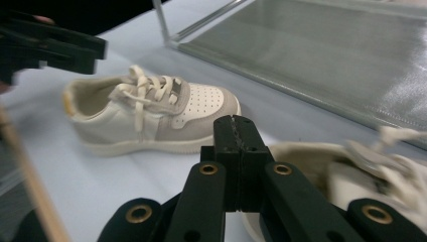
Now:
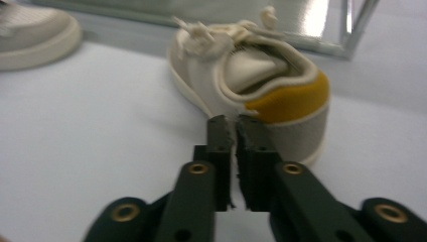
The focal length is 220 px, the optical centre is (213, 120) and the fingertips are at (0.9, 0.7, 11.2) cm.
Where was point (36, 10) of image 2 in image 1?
[206, 94]
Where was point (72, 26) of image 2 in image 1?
[237, 113]
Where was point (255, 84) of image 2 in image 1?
out of view
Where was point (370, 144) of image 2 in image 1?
out of view
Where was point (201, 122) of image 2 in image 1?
out of view
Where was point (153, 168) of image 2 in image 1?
out of view
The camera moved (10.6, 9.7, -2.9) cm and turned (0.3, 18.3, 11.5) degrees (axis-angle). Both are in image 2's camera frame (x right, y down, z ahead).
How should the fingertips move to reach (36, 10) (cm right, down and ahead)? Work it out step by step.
Match in image 1: (206, 94)
Lens distortion: small
Corrected for the turn = (206, 94) rotated by (-0.3, -18.3, -11.5) degrees = (127, 103)
Parallax in y = 103 - 10 = 93 px
Pixels from centre = 103 - 120 = -17 px
Depth = (focal length * move down - pixels from centre * move ahead) / parallax = (220 * 9.7 - (-17) * (-2.9)) / 93 = (2134 - 49.3) / 93 = 2084.7 / 93 = 22.4 cm
Right of the camera ≈ -18.2 cm
Down from the camera ≈ -11.3 cm
From the fingertips = (right, down, depth) - fingertips = (-18.2, -11.3, 22.4) - (0.9, 0.7, 11.2) = (-19.1, -12.0, 11.2) cm
Would the fingertips close on that exact spot? no
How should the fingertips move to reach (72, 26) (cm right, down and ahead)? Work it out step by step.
Match in image 1: (237, 113)
Lens distortion: small
Corrected for the turn = (237, 113) rotated by (-0.3, -18.3, -11.5) degrees = (165, 116)
Parallax in x = 165 - 72 = 93 px
Pixels from centre = 165 - 213 = -48 px
Depth = (focal length * move right - pixels from centre * move ahead) / parallax = (220 * 10.6 - (-48) * (-2.9)) / 93 = (2332 - 139.2) / 93 = 2192.8 / 93 = 23.6 cm
Right of the camera ≈ -15.4 cm
Down from the camera ≈ -10.2 cm
From the fingertips = (right, down, depth) - fingertips = (-15.4, -10.2, 23.6) - (0.9, 0.7, 11.2) = (-16.3, -10.9, 12.4) cm
Would the fingertips close on that exact spot? no
